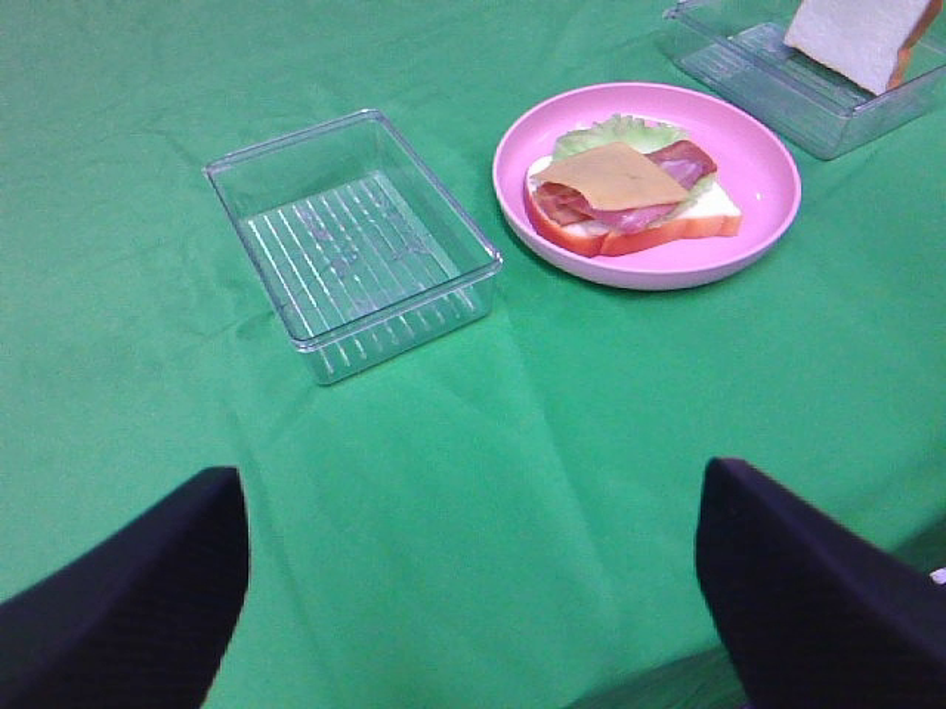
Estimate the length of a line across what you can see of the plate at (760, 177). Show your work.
True span ≈ 20.8 cm
Edges: (494, 186), (800, 186)
Apparent span = 800 - 494 = 306 px
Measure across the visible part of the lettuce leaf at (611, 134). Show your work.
True span ≈ 9.2 cm
Edges: (557, 139), (680, 129)
Apparent span = √((680 - 557)² + (139 - 129)²) = 123 px
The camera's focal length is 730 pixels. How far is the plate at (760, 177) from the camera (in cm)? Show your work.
Depth = focal length × true span / apparent span = 730 × 20.8 / 306 = 49.6 cm
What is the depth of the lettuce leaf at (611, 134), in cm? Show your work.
Depth = focal length × true span / apparent span = 730 × 9.2 / 123 = 54.6 cm
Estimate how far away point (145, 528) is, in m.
0.095
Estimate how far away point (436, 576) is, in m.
0.361
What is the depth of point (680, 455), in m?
0.400
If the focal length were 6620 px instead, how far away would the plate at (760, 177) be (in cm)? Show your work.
Depth = focal length × true span / apparent span = 6620 × 20.8 / 306 = 450.0 cm
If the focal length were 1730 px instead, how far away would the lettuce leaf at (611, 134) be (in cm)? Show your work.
Depth = focal length × true span / apparent span = 1730 × 9.2 / 123 = 129.4 cm
